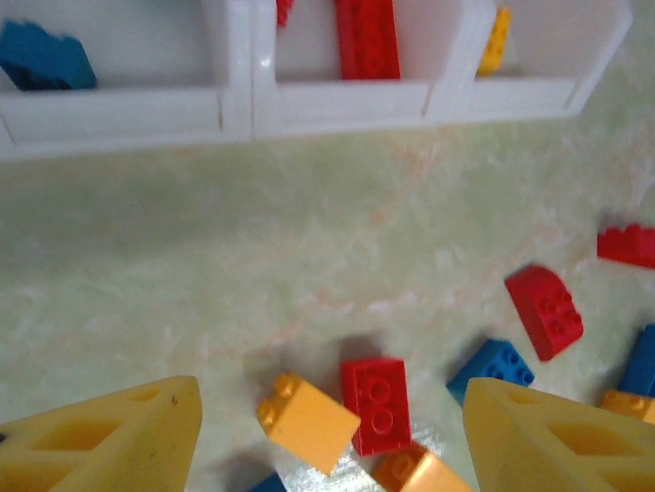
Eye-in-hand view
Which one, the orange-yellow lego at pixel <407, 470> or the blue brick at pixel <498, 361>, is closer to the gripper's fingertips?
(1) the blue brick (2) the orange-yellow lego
2
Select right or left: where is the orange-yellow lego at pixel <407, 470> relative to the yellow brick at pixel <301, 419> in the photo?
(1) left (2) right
2
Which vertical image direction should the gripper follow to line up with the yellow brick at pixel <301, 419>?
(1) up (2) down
2
